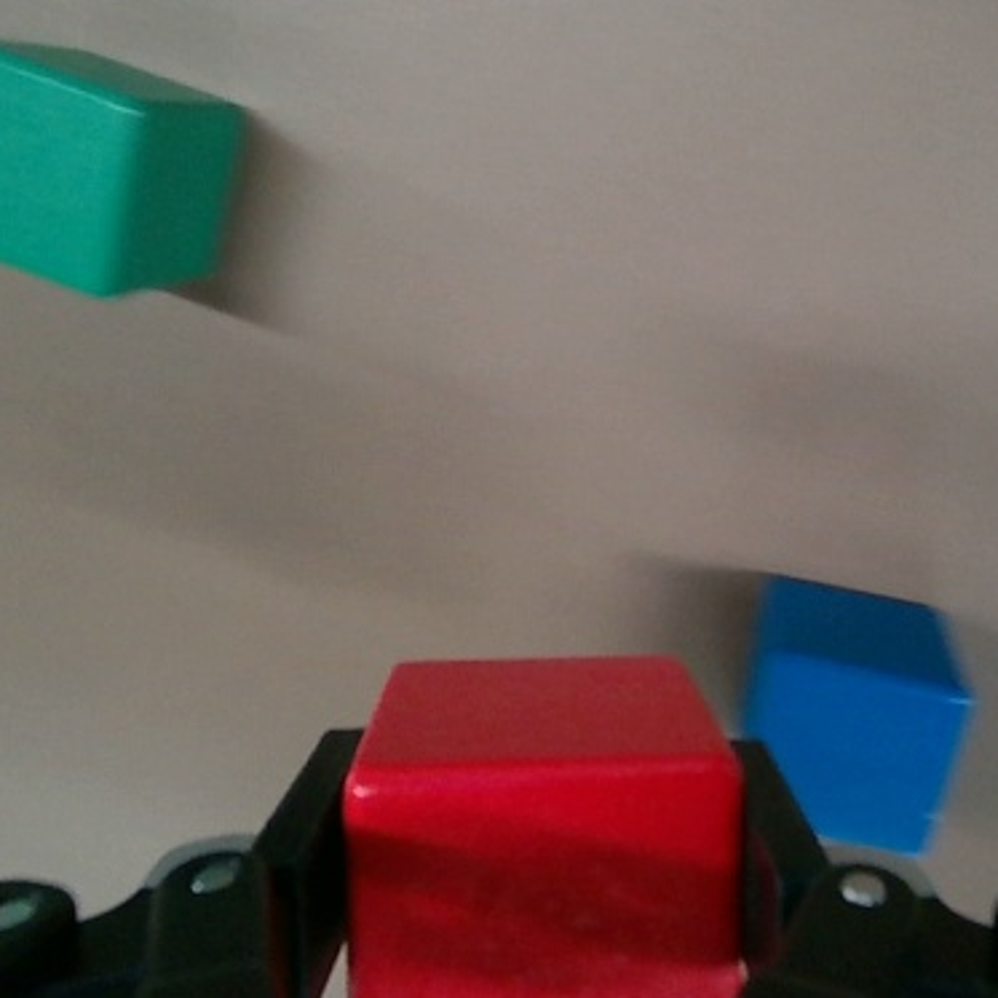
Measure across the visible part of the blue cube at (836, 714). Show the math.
Physical span ≈ 5.2 cm
Endpoints: (744, 695), (962, 740)
Span in pixels = √((962 − 744)² + (740 − 695)²) = 223 px
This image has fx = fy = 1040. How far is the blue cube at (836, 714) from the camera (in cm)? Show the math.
Depth = focal length × physical span / span in pixels = 1040 × 5.2 / 223 = 24.3 cm
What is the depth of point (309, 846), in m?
0.12
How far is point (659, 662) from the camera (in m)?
0.17
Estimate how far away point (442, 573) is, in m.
0.31
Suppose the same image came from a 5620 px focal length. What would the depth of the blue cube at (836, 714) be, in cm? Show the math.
Depth = focal length × physical span / span in pixels = 5620 × 5.2 / 223 = 131.0 cm
